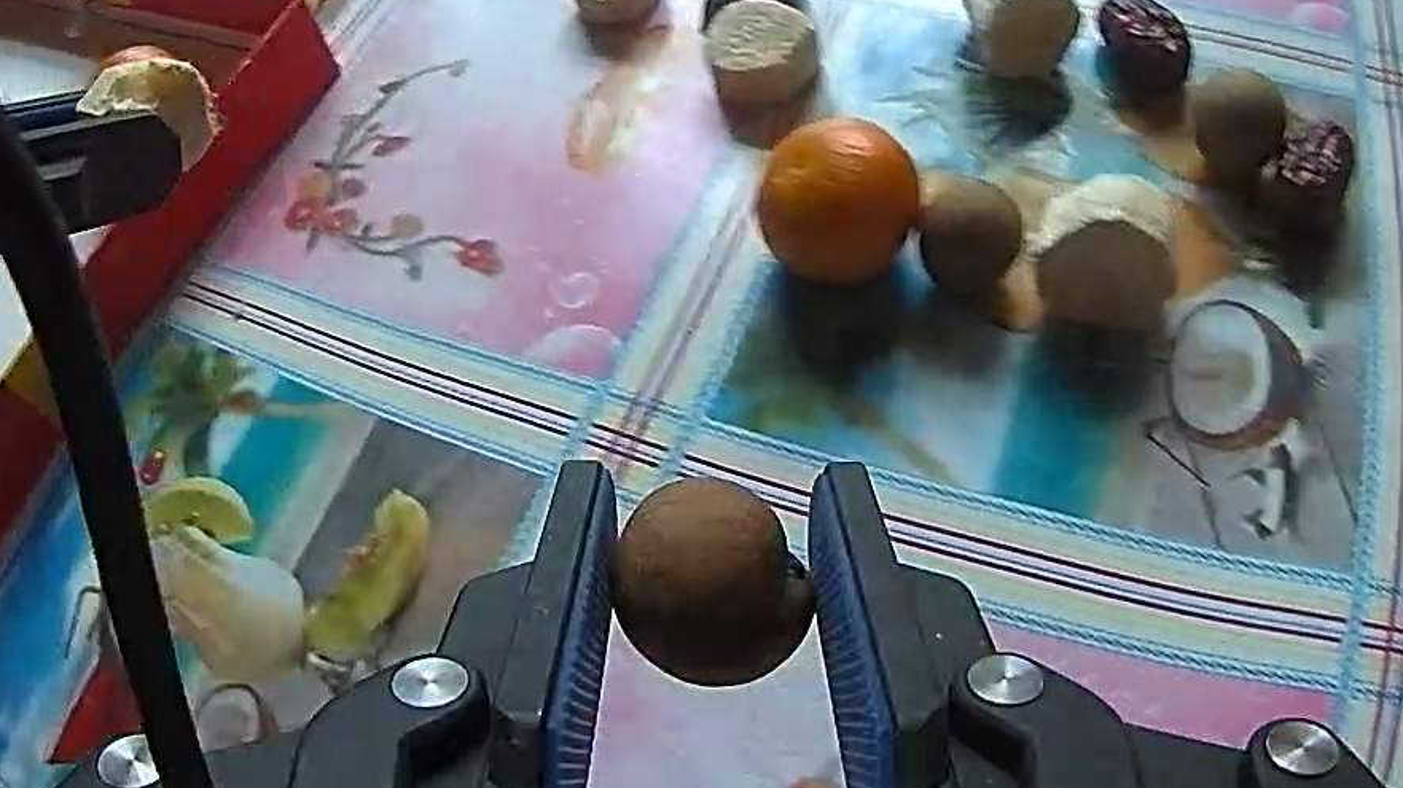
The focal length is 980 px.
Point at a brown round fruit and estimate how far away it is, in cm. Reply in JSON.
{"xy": [1239, 118], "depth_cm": 18.5}
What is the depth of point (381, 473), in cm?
19.3
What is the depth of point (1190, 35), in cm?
22.4
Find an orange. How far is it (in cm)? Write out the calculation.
Pixel: (841, 183)
Edge pixels: (838, 118), (838, 284)
Size in the image = 284 - 118 = 166 px
Physical size ≈ 3.2 cm
Distance = focal length * physical size / size in the image = 980 * 3.2 / 166 = 18.9 cm
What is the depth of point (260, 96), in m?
0.253
